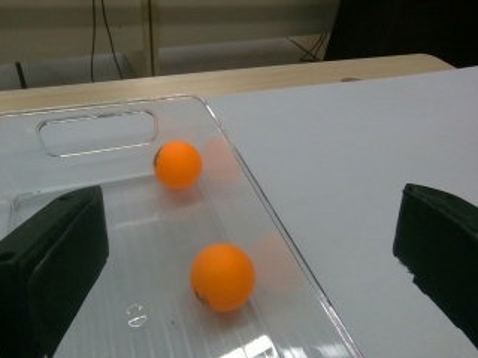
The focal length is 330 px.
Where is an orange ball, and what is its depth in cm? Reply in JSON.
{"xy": [223, 272], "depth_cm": 18.6}
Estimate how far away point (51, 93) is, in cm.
40.5
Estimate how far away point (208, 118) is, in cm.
24.5
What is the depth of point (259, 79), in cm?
48.3
